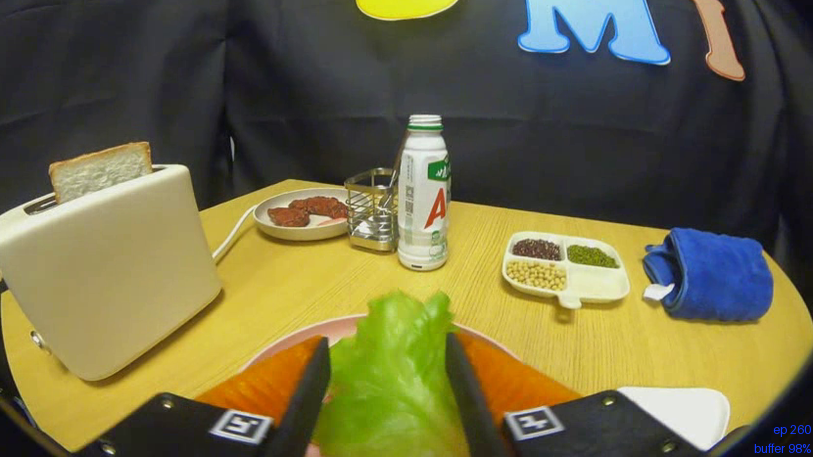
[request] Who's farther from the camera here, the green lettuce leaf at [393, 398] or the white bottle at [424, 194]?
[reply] the white bottle
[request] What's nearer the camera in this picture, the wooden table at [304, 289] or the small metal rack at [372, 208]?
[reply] the wooden table
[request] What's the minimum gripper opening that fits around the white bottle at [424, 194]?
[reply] about 0.057 metres
